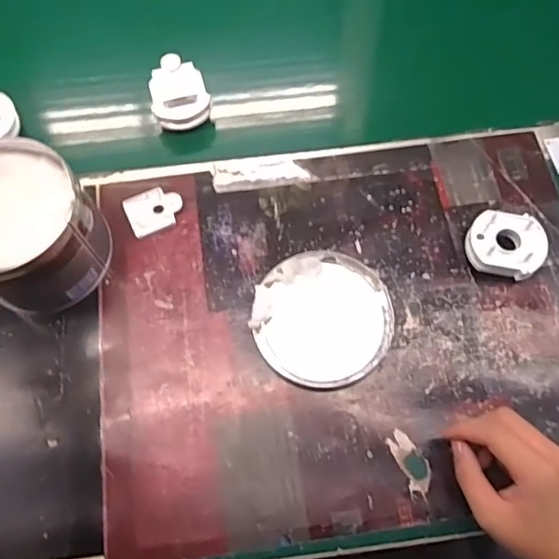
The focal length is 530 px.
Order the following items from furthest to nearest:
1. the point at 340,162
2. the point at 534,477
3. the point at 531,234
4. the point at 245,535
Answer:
1. the point at 340,162
2. the point at 531,234
3. the point at 245,535
4. the point at 534,477

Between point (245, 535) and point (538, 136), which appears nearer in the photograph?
point (245, 535)

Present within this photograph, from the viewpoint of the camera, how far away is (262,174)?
571 millimetres

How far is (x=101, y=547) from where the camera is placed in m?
0.440

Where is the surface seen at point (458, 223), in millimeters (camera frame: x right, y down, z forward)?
(183, -57, 547)

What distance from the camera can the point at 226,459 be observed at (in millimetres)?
465

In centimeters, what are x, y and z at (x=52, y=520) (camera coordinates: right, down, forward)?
(-18.9, 20.1, 44.6)

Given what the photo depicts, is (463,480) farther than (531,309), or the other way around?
(531,309)

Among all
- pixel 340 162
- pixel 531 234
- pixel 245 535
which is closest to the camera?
pixel 245 535

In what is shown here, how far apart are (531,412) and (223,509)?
11.13 inches

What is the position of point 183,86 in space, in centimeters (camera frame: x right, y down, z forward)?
(-10.4, -20.9, 57.8)

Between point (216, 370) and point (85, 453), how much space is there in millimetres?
133

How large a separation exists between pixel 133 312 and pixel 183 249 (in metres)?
0.079

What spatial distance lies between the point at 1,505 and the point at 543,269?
536mm

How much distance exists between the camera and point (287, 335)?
1.664ft

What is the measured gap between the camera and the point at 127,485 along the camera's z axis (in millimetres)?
458

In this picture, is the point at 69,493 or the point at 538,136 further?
the point at 538,136

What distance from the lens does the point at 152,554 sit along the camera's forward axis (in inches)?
17.24

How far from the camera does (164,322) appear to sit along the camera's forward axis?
510 mm

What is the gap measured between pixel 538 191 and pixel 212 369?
381 mm

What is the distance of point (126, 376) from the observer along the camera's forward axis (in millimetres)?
492

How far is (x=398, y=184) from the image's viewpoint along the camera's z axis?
0.563 metres

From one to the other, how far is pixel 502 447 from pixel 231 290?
0.888 feet
